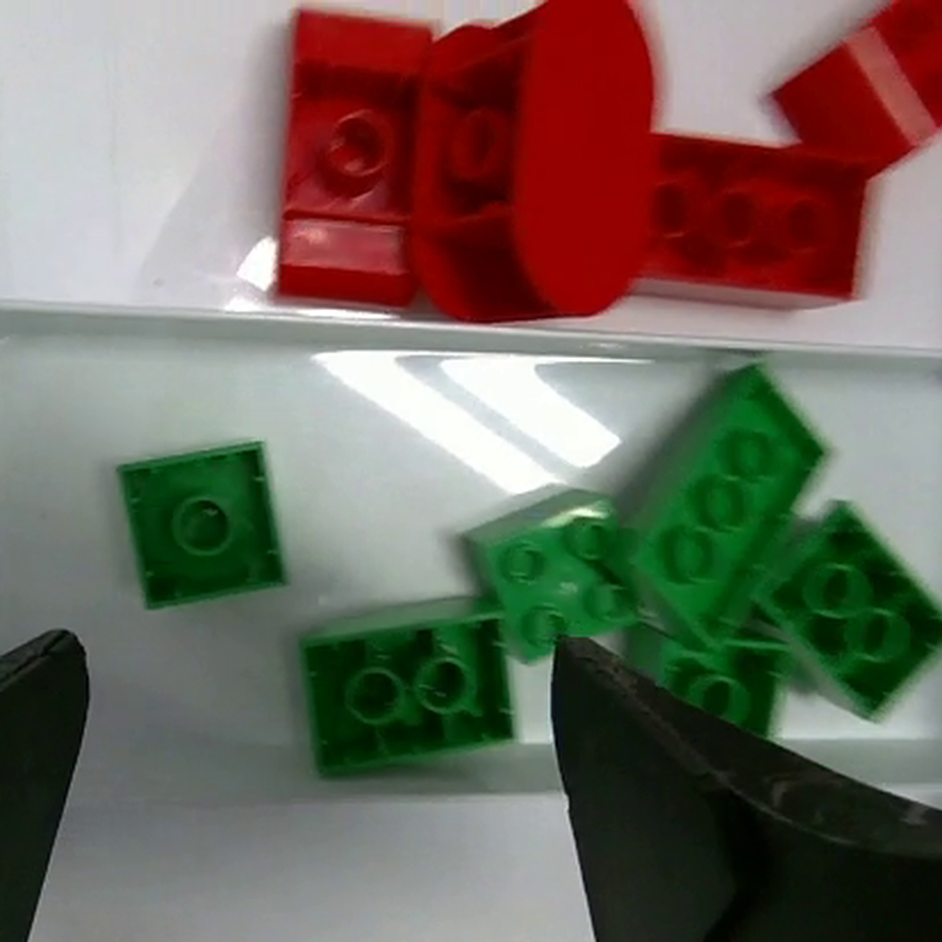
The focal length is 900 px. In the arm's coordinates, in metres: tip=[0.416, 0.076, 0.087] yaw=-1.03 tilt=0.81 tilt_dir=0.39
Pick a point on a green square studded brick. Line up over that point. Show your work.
Green square studded brick: pixel (549, 558)
Spot straight below the gripper: (282, 597)
Offset right in the image ~ 0.059 m
Offset up in the image ~ 0.011 m
Image right, in the arm's axes = (cos(yaw), sin(yaw)) = (cos(-1.03), sin(-1.03)) = (0.515, -0.857)
Image up, in the arm's axes = (-sin(yaw), cos(yaw)) = (0.857, 0.515)
Move = offset right * image right + offset up * image up = 0.059 * (0.515, -0.857) + 0.011 * (0.857, 0.515) = (0.040, -0.045) m
New position = tip + move = (0.416, 0.076) + (0.040, -0.045) = (0.456, 0.031) m
Distance to move = sqrt(0.040**2 + (-0.045)**2) = 0.060 m
Already lined up (within 0.02 m)? 0.060 >= 0.02, so no
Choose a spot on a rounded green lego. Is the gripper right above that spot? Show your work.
Rounded green lego: pixel (372, 692)
Spot straight below the gripper: (282, 597)
Offset right in the image ~ 0.019 m
Offset up in the image ~ -0.019 m
Image right, in the arm's axes = (cos(yaw), sin(yaw)) = (cos(-1.03), sin(-1.03)) = (0.515, -0.857)
Image up, in the arm's axes = (-sin(yaw), cos(yaw)) = (0.857, 0.515)
Move = offset right * image right + offset up * image up = 0.019 * (0.515, -0.857) + (-0.019) * (0.857, 0.515) = (-0.006, -0.026) m
New position = tip + move = (0.416, 0.076) + (-0.006, -0.026) = (0.410, 0.050) m
Distance to move = sqrt((-0.006)**2 + (-0.026)**2) = 0.027 m
Lined up (within 0.02 m)? 0.027 >= 0.02, so no
